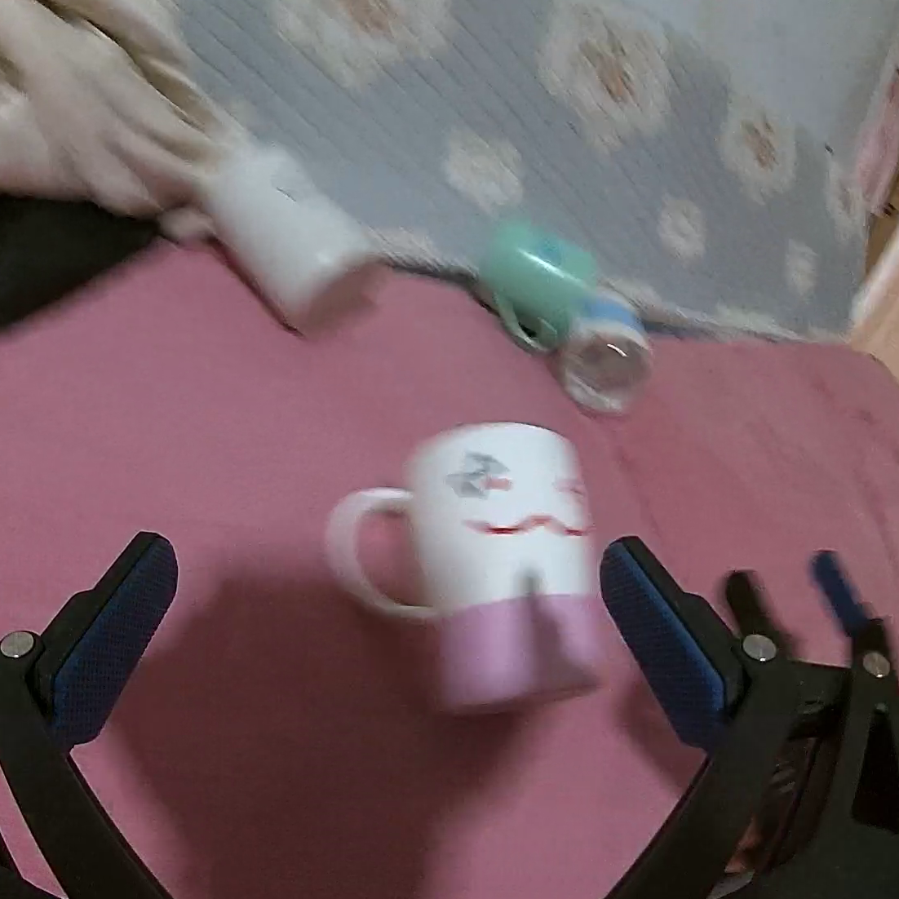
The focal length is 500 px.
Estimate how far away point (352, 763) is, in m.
0.147
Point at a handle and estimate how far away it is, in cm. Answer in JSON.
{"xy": [376, 501], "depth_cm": 23.8}
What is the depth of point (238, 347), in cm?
29.7
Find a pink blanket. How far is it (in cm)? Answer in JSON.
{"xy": [281, 699], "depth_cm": 15.8}
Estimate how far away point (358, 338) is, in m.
0.342
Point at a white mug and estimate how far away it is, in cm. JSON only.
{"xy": [493, 501], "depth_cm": 17.8}
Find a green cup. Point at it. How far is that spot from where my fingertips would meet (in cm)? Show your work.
Where the fingertips would meet: at (382, 524), depth ≈ 13.1 cm
Green cup: at (534, 276), depth ≈ 39.0 cm
Forward = object depth − fingertip depth = 39.0 − 13.1 = 25.9 cm
Right of the fingertips ≈ 12.4 cm
Down from the fingertips ≈ -13.1 cm
Distance = √(forward² + right² + down²) = √(25.9² + 12.4² + (-13.1)²) = 31.6 cm
